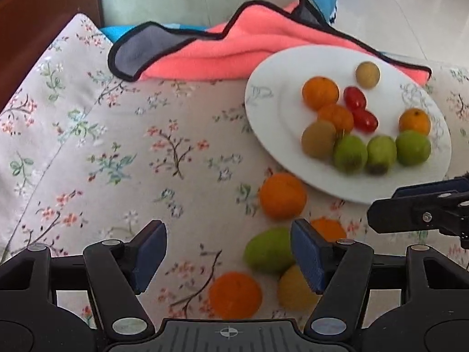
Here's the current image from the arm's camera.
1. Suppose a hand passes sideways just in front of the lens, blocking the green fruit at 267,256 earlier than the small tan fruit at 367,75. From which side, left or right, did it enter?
left
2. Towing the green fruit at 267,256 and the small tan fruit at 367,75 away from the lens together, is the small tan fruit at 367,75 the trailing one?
no
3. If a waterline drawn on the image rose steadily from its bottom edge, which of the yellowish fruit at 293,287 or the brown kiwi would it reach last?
the brown kiwi
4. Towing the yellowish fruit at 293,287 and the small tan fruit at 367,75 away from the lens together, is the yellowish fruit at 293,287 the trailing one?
yes
